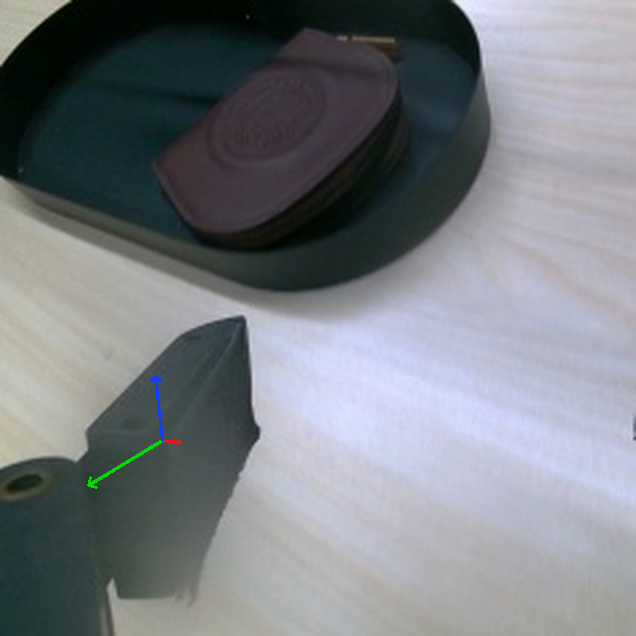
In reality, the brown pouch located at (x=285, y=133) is 0.106 metres wide.
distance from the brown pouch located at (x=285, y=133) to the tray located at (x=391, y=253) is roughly 0.069 metres
